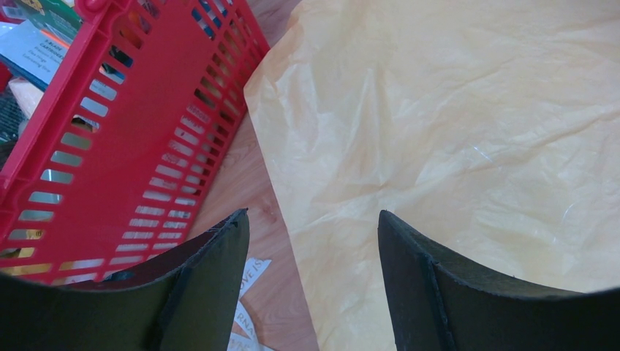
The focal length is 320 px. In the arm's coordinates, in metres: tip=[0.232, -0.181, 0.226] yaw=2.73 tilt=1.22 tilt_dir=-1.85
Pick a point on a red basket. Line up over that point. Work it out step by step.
Red basket: at (106, 178)
Spot straight below the gripper: (381, 250)
Error right in the image: about -0.218 m
Error up in the image: about 0.055 m
Image right, in the arm's axes = (cos(yaw), sin(yaw)) = (cos(2.73), sin(2.73)) = (-0.916, 0.400)
Image up, in the arm's axes = (-sin(yaw), cos(yaw)) = (-0.400, -0.916)
Move = error right * image right + error up * image up = -0.218 * (-0.916, 0.400) + 0.055 * (-0.400, -0.916) = (0.178, -0.138) m
Target = tip + move = (0.232, -0.181) + (0.178, -0.138) = (0.410, -0.319) m
Distance to move = sqrt(0.178^2 + (-0.138)^2) = 0.225 m
Already lined up (within 0.02 m)? 0.225 >= 0.02, so no
